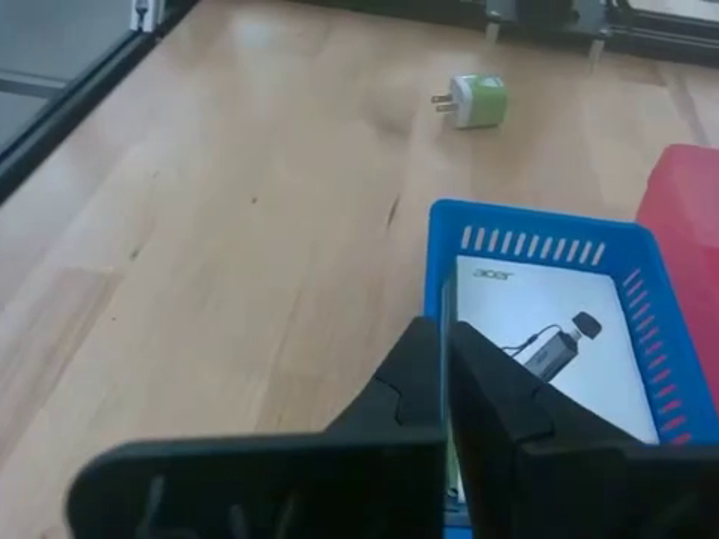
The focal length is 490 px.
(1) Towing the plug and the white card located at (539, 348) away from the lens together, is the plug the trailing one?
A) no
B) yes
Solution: A) no
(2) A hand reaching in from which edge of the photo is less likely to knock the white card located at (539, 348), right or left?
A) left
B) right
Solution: A) left
